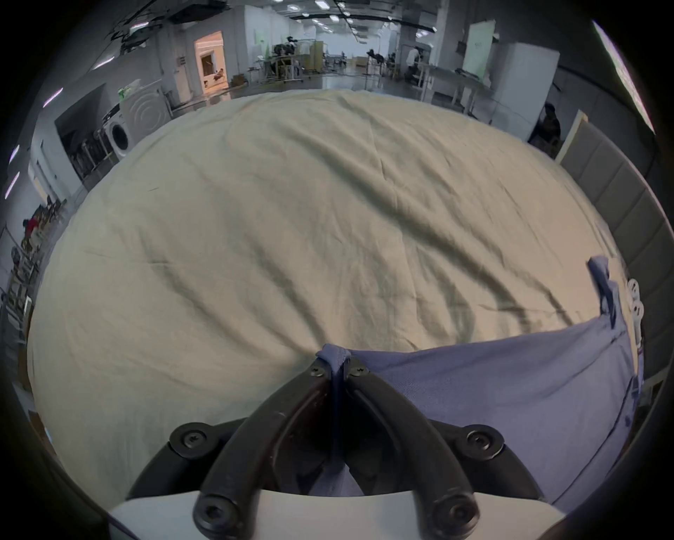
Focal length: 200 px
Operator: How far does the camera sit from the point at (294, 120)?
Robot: The distance from the camera to the point at (294, 120) is 10.9 inches.
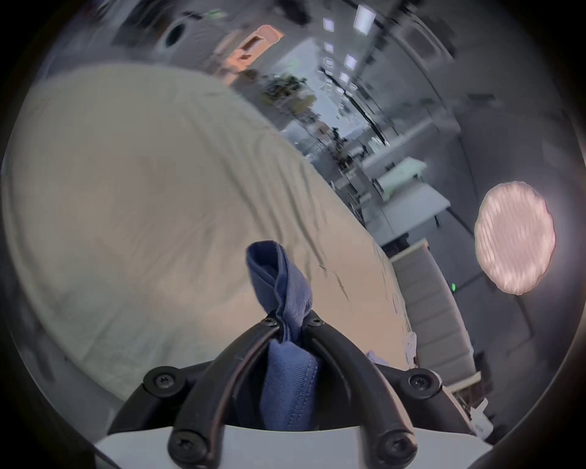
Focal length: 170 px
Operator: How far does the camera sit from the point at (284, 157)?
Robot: The distance from the camera to the point at (284, 157) is 31.2 inches.
